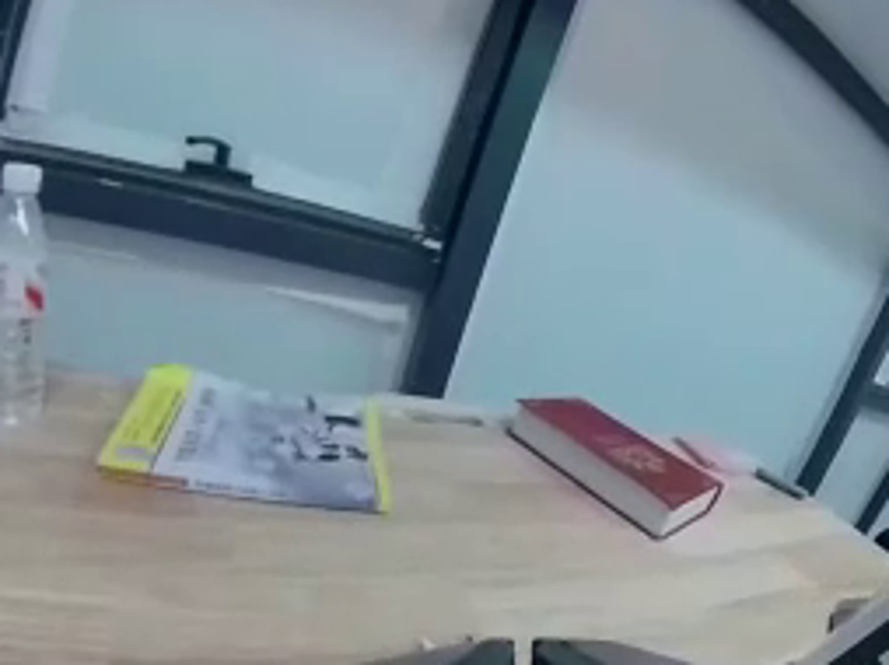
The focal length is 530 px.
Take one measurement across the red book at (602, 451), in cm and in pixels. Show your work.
Actual span ≈ 28.2 cm
Edge pixels: (526, 400), (697, 515)
Apparent span = √((697 - 526)² + (515 - 400)²) = 206 px
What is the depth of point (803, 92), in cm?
129.7
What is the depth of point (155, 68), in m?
0.716
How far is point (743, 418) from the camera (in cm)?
172.5
